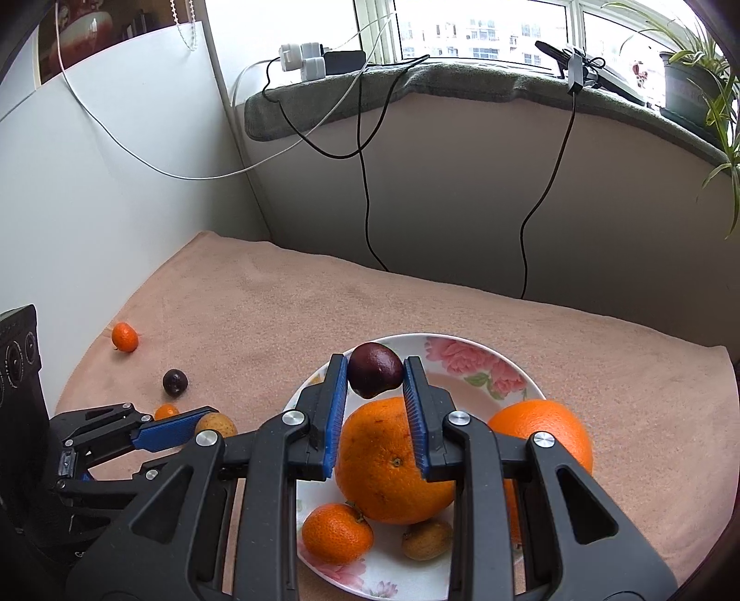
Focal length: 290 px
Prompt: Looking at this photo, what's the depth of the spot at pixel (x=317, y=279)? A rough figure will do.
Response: About 30 cm

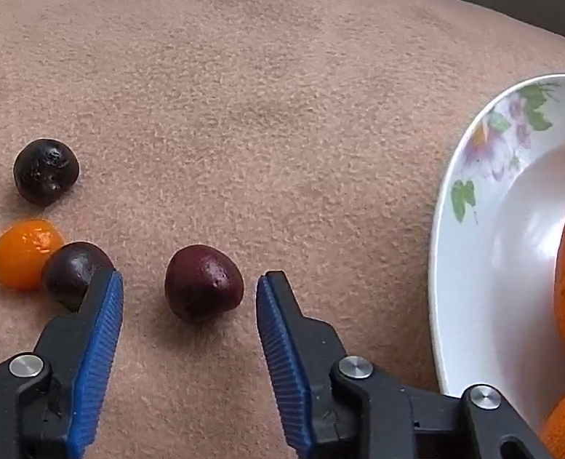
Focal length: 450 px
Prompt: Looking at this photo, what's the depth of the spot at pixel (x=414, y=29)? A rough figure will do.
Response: About 21 cm

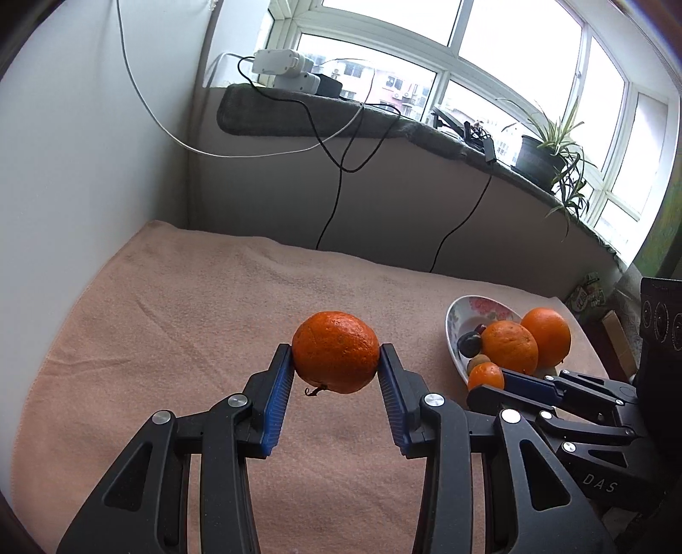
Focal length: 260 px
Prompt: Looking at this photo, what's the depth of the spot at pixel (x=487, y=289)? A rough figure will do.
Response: About 38 cm

